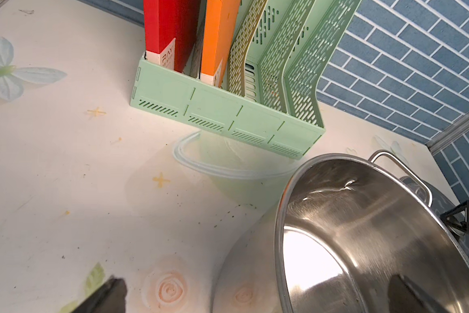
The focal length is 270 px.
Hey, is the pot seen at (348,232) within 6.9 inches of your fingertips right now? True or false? false
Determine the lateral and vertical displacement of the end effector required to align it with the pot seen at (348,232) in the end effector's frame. right: 5.4 inches; down: 9.0 inches
